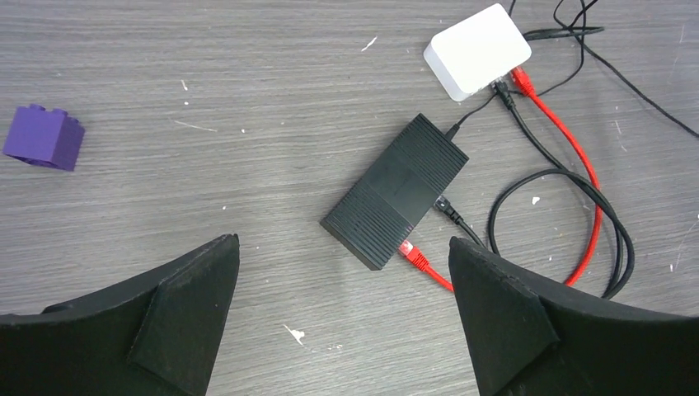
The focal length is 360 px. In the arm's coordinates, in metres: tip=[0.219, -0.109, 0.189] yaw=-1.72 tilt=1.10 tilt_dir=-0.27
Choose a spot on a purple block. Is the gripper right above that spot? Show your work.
Purple block: pixel (44, 136)
Going straight down, the gripper lands at: (302, 261)
Offset right in the picture ≈ -0.198 m
Offset up in the picture ≈ 0.088 m
Picture right, in the arm's axes = (cos(yaw), sin(yaw)) = (cos(-1.72), sin(-1.72)) = (-0.149, -0.989)
Picture up, in the arm's axes = (-sin(yaw), cos(yaw)) = (0.989, -0.149)
Move = offset right * picture right + offset up * picture up = -0.198 * (-0.149, -0.989) + 0.088 * (0.989, -0.149) = (0.117, 0.183) m
Target = tip + move = (0.219, -0.109) + (0.117, 0.183) = (0.336, 0.074) m
Length of the move = sqrt(0.117^2 + 0.183^2) = 0.217 m
Lined up (within 0.02 m)? 0.217 >= 0.02, so no
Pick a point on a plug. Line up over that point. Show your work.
Plug: pixel (410, 250)
Going straight down, the gripper lands at: (302, 261)
Offset right in the picture ≈ 0.095 m
Offset up in the picture ≈ 0.009 m
Picture right, in the arm's axes = (cos(yaw), sin(yaw)) = (cos(-1.72), sin(-1.72)) = (-0.149, -0.989)
Picture up, in the arm's axes = (-sin(yaw), cos(yaw)) = (0.989, -0.149)
Move = offset right * picture right + offset up * picture up = 0.095 * (-0.149, -0.989) + 0.009 * (0.989, -0.149) = (-0.005, -0.095) m
Target = tip + move = (0.219, -0.109) + (-0.005, -0.095) = (0.214, -0.204) m
Length of the move = sqrt((-0.005)^2 + (-0.095)^2) = 0.095 m
Lined up before moving (within 0.02 m)? 0.095 >= 0.02, so no
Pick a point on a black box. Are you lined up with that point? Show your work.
Black box: pixel (396, 192)
Going straight down, the gripper lands at: (302, 261)
Offset right in the picture ≈ 0.079 m
Offset up in the picture ≈ 0.059 m
Picture right, in the arm's axes = (cos(yaw), sin(yaw)) = (cos(-1.72), sin(-1.72)) = (-0.149, -0.989)
Picture up, in the arm's axes = (-sin(yaw), cos(yaw)) = (0.989, -0.149)
Move = offset right * picture right + offset up * picture up = 0.079 * (-0.149, -0.989) + 0.059 * (0.989, -0.149) = (0.047, -0.087) m
Target = tip + move = (0.219, -0.109) + (0.047, -0.087) = (0.266, -0.196) m
Length of the move = sqrt(0.047^2 + (-0.087)^2) = 0.099 m
Lined up (within 0.02 m)? 0.099 >= 0.02, so no
